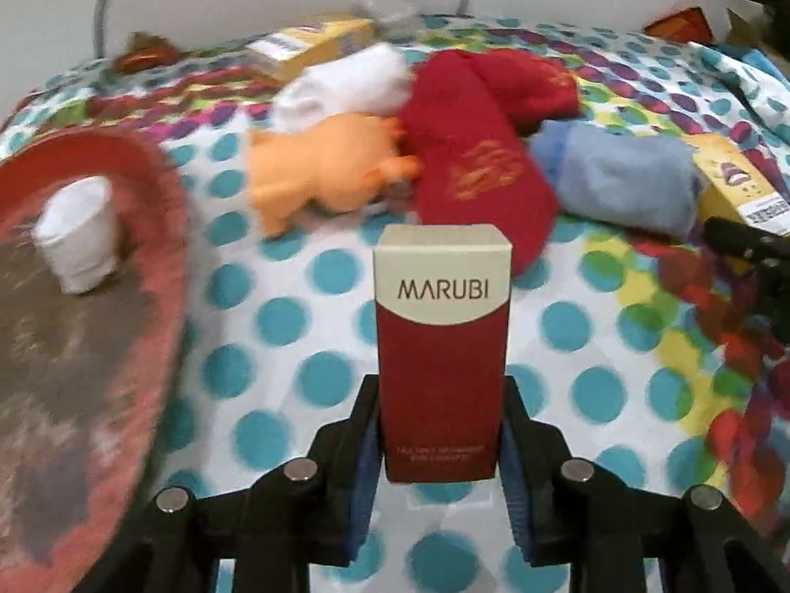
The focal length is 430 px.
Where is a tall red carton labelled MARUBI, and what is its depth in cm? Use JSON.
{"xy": [442, 349], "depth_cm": 9.2}
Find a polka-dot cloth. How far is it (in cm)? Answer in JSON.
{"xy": [276, 321], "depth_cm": 17.6}
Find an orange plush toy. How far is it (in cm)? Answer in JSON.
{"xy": [319, 173], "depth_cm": 18.2}
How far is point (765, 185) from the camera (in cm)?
19.9
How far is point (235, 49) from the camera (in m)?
0.328
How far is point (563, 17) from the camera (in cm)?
36.7
